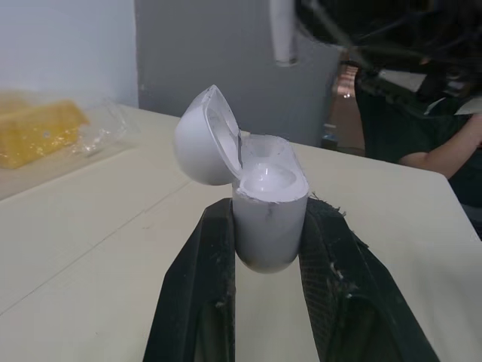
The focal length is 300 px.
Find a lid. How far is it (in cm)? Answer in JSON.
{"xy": [206, 136], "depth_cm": 7.4}
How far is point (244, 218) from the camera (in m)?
0.077
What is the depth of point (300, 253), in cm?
8.5
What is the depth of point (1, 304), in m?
0.228
